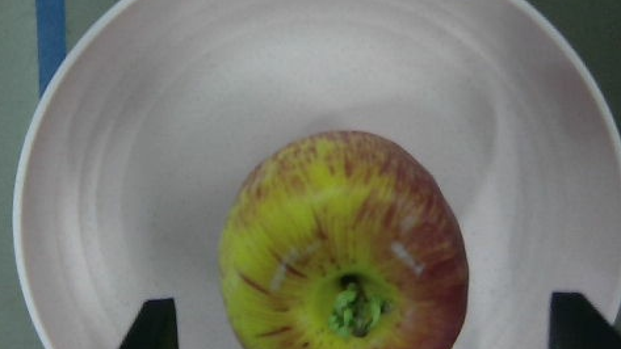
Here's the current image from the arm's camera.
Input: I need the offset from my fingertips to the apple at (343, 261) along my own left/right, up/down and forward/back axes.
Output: 0.2 inches to the left, 0.7 inches up, 0.4 inches back
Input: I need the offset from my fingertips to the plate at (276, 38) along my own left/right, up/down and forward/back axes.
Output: 0.9 inches to the left, 2.8 inches up, 1.9 inches forward
